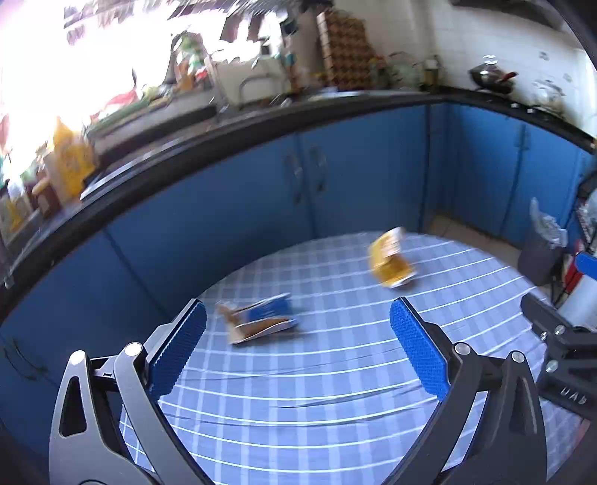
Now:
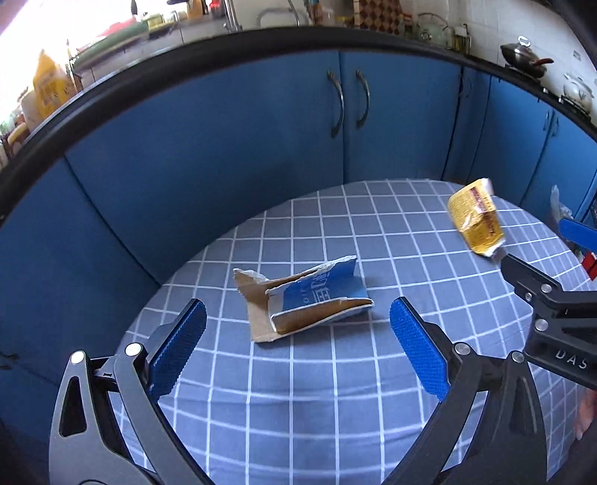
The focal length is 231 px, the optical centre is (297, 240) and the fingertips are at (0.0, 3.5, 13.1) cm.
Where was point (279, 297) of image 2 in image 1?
[244, 318]
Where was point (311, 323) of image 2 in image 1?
[258, 331]
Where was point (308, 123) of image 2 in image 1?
[275, 197]
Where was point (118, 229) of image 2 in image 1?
[144, 280]
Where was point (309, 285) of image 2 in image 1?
[261, 312]
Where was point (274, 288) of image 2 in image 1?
[239, 313]
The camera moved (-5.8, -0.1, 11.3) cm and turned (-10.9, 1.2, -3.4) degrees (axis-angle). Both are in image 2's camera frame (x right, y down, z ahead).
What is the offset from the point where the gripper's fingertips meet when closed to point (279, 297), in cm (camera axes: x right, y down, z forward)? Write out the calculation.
In image 1: (244, 318)
Lens distortion: too large to triangulate
Depth by eye ≈ 14.6 cm
Right of the camera = (x − centre x) × depth / focal length = (279 − 297) × 14.6 / 231 = -1.1 cm
Down from the camera = (y − centre y) × depth / focal length = (297 − 240) × 14.6 / 231 = 3.6 cm
Offset = (right, down, depth) − fingertips = (-1.1, 3.6, 14.6) − (0.0, 3.5, 13.1) = (-1.1, 0.1, 1.5) cm
Between the fingers? maybe
